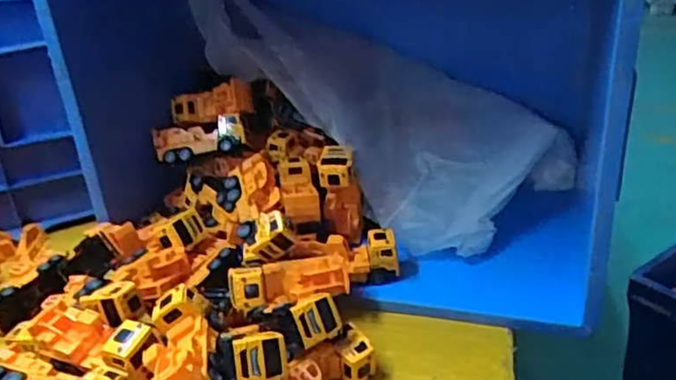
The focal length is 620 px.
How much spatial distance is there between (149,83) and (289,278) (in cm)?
37.4

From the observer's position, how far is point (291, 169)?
2.249 ft

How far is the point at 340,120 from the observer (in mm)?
661

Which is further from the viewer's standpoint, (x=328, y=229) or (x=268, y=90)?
(x=268, y=90)

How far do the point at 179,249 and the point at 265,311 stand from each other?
0.427 feet

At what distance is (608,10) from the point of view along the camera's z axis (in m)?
0.644

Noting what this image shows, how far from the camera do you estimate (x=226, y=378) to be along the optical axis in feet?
1.500

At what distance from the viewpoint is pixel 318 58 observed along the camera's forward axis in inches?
26.99

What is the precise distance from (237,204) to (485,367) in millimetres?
273

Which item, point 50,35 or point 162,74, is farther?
point 162,74

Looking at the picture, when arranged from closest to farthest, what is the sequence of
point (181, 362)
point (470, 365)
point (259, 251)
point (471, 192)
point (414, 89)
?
point (181, 362)
point (470, 365)
point (259, 251)
point (471, 192)
point (414, 89)

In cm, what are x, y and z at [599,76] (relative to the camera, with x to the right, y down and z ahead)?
(30.7, -13.4, 71.4)

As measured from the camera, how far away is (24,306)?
2.079 feet

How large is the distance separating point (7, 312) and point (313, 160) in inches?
13.32

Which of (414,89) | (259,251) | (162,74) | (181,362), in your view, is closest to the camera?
(181,362)

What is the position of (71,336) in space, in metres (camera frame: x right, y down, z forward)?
(-0.205, 0.114, 0.493)

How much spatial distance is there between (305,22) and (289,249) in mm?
257

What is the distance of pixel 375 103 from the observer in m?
0.707

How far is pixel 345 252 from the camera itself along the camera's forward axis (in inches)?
24.11

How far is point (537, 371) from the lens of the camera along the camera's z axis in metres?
1.239

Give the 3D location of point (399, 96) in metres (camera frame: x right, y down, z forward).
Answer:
(0.072, -0.109, 0.720)

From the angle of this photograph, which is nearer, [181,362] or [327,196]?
[181,362]

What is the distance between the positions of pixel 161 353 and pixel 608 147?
1.199 ft
